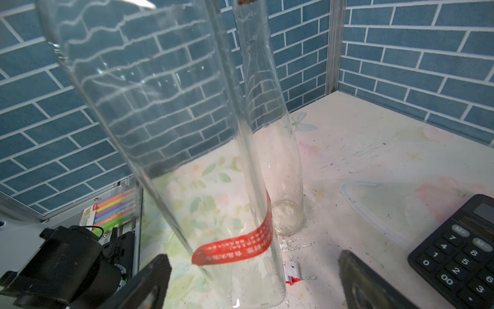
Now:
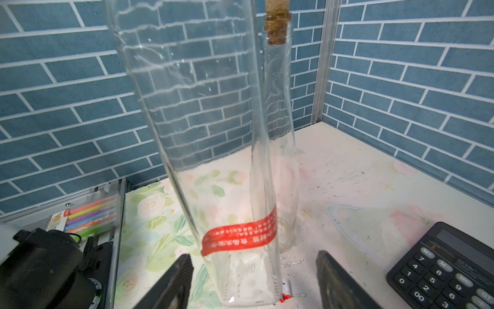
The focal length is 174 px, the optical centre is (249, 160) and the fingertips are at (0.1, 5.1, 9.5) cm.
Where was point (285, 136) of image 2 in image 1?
[280, 119]
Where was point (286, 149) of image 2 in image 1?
[285, 130]
